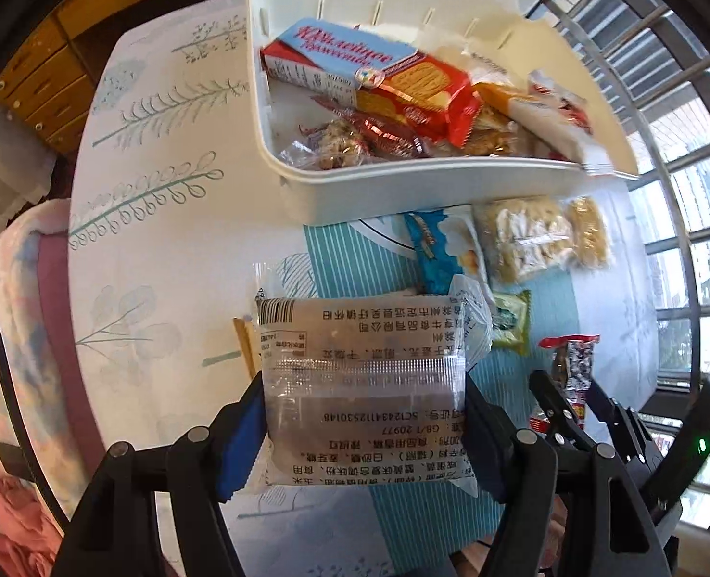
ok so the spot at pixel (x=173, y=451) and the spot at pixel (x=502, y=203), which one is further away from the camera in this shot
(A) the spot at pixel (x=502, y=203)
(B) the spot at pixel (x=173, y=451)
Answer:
(A) the spot at pixel (x=502, y=203)
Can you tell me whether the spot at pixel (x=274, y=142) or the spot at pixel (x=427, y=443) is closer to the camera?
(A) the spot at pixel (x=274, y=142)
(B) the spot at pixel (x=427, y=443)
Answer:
(B) the spot at pixel (x=427, y=443)
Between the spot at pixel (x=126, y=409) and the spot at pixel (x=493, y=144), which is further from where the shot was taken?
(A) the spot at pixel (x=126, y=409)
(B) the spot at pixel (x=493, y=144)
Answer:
(B) the spot at pixel (x=493, y=144)
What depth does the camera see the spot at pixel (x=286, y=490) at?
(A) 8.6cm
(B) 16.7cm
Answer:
(B) 16.7cm
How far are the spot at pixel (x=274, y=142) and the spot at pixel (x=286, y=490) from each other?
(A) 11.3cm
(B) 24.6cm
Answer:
(B) 24.6cm
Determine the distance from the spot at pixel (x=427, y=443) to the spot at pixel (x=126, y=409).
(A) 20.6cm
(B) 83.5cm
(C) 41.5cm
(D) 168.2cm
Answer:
(A) 20.6cm
